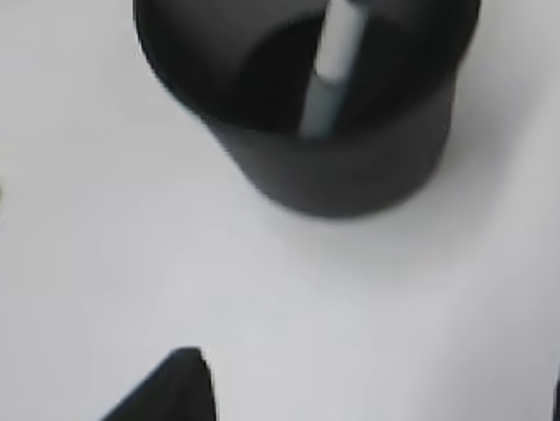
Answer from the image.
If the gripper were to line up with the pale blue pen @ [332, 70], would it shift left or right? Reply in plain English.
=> Aligning the TCP with the pale blue pen @ [332, 70] requires a shift to the left.
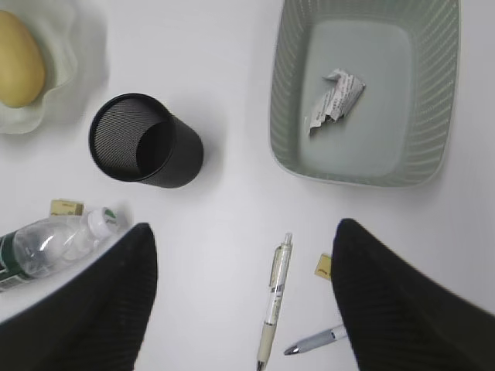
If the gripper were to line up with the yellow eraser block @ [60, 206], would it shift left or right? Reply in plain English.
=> Aligning the TCP with the yellow eraser block @ [60, 206] requires a shift to the left.
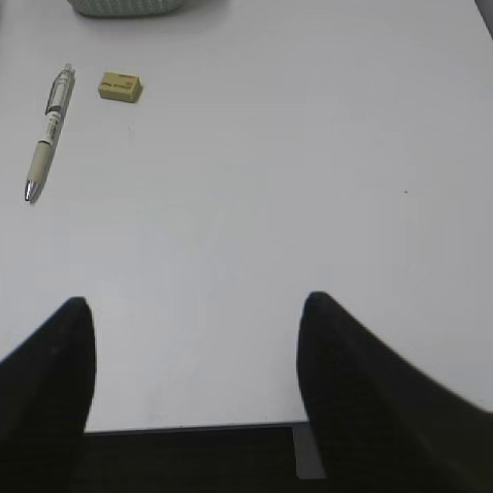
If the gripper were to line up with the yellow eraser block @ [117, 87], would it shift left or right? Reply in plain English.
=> Aligning the TCP with the yellow eraser block @ [117, 87] requires a shift to the left.
